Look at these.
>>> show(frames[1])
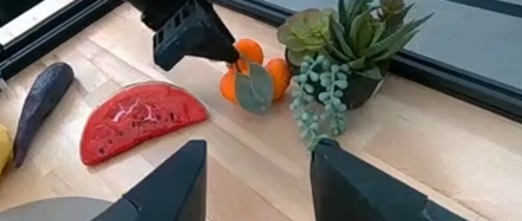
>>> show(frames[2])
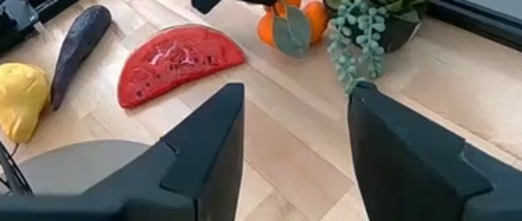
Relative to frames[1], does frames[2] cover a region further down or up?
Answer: down
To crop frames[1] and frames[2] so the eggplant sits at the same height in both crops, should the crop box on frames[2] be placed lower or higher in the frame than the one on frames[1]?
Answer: higher
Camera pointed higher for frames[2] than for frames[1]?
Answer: no
